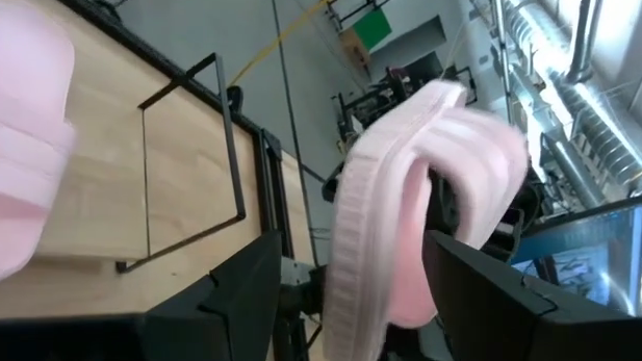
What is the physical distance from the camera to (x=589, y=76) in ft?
11.720

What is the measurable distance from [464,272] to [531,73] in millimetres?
4971

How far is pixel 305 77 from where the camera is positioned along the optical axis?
3.991m

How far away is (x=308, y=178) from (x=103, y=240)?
2637mm

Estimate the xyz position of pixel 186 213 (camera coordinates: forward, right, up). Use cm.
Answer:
(49.0, -19.6, -4.9)

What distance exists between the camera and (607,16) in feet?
10.390

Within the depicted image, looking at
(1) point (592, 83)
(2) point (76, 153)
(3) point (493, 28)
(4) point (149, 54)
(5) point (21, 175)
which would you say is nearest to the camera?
(5) point (21, 175)

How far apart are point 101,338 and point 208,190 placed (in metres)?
0.543

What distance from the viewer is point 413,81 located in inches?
160.02

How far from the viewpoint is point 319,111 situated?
3.964 m

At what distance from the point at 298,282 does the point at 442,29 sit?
5.218 metres

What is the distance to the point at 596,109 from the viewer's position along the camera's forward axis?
11.151 ft

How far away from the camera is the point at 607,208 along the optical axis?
0.711 metres

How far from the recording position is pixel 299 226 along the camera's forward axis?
2.519 feet

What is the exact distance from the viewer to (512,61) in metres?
4.373

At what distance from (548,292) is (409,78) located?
14.272 ft

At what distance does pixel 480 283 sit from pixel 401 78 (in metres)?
4.367

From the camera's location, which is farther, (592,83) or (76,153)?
(592,83)

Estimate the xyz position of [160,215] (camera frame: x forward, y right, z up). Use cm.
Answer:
(44.7, -21.4, -4.7)

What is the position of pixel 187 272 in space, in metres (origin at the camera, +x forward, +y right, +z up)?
(0.452, -0.180, -0.123)

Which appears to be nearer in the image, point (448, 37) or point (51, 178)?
point (51, 178)

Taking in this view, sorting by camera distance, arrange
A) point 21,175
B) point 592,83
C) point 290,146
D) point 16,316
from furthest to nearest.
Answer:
point 592,83 → point 290,146 → point 16,316 → point 21,175

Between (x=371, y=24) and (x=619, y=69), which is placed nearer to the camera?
(x=619, y=69)
